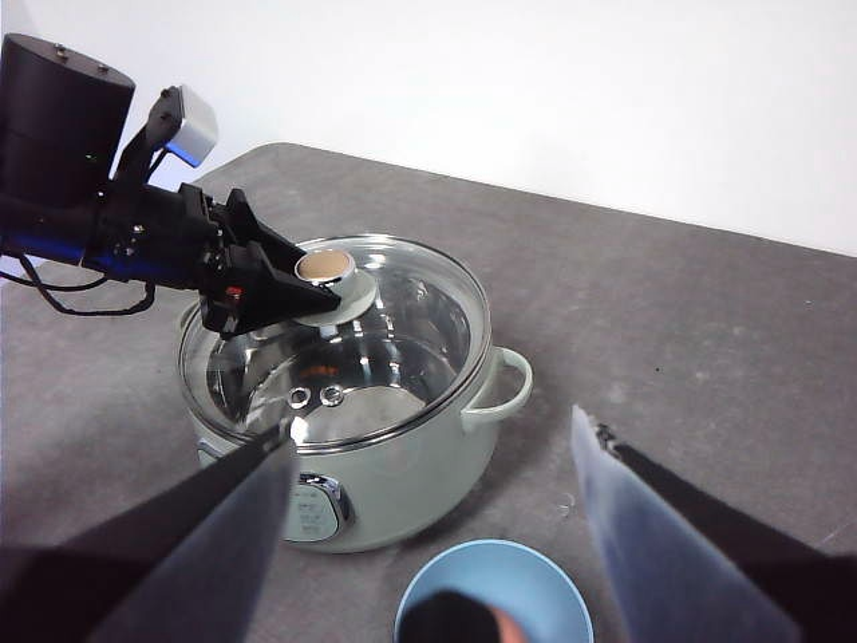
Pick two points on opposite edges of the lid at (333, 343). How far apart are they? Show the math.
True span ≈ 23.2 cm
Endpoints: (180, 369), (488, 318)
Apparent span = √((488 - 180)² + (369 - 318)²) = 312 px
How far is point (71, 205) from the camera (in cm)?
32.5
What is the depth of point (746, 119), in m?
0.694
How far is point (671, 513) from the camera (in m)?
0.091
